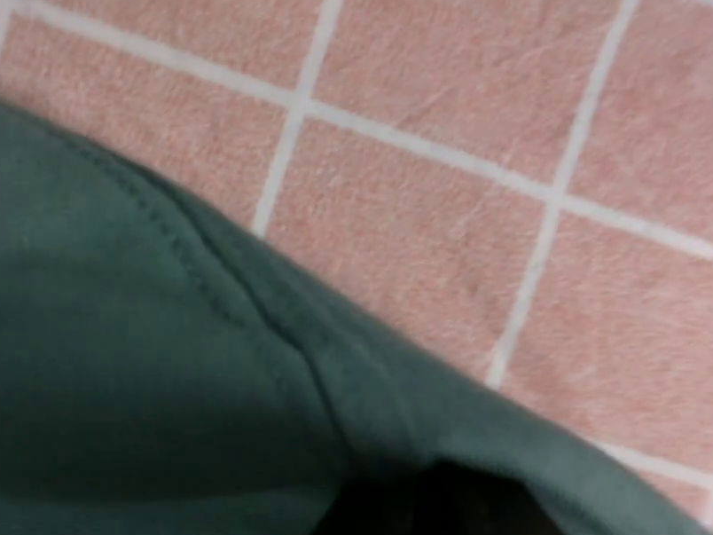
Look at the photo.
(1) Tell me the distance from the camera to the surface at (693, 275).
[A] 28.3 cm
[B] 13.8 cm
Solution: B
(2) What distance is the surface at (450, 173) from the camera at?
[A] 7.8 cm
[B] 13.3 cm
Solution: B
(3) Tell me if the surface at (23, 449) is nearer to the camera than 30 cm.
[A] No
[B] Yes
Solution: B
(4) Does the surface at (208, 420) lie beyond 25 cm of the camera?
[A] No
[B] Yes
Solution: A
